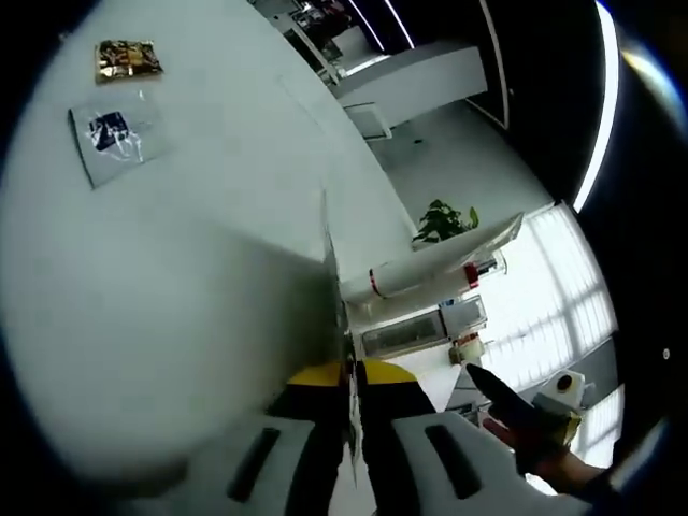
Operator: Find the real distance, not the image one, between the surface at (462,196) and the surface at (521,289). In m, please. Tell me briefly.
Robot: It's about 1.34 metres.
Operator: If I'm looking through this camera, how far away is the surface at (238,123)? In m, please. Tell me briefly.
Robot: About 0.16 metres.
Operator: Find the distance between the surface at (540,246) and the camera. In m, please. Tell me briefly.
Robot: It's 1.86 metres away.
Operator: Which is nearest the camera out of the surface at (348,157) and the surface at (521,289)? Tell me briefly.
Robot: Should be the surface at (348,157).
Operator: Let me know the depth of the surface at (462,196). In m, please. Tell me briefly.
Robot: That's 2.50 metres.
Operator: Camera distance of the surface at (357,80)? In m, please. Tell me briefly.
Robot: About 2.20 metres from the camera.
